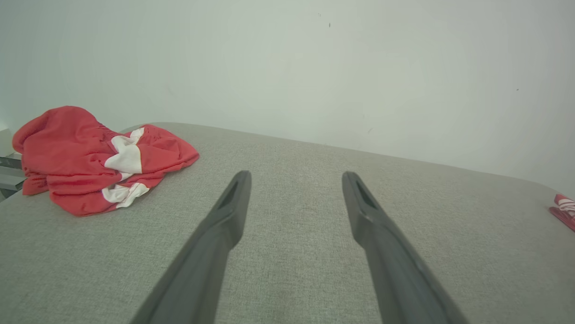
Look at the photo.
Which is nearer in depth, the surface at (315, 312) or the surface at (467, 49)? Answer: the surface at (315, 312)
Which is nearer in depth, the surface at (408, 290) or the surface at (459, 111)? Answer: the surface at (408, 290)
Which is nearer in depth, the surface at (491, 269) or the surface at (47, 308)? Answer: the surface at (47, 308)
